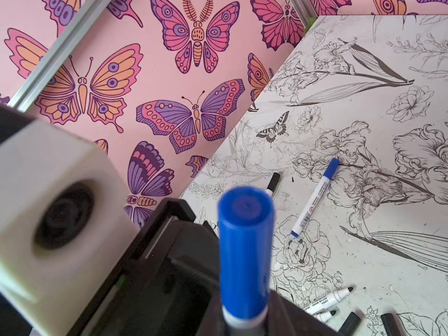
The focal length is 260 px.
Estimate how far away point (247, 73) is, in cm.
73.1
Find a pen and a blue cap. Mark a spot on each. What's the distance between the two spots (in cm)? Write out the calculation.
Pen: at (304, 217), depth ≈ 41.1 cm
Blue cap: at (332, 166), depth ≈ 42.4 cm
Difference in the image plane ≈ 9.0 cm
Depth difference = 42.4 - 41.1 = 1.3 cm
Total distance = √(difference in the image plane² + depth difference²) = √(9.0² + 1.3²) = 9.1 cm
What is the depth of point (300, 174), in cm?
47.1
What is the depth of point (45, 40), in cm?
51.2
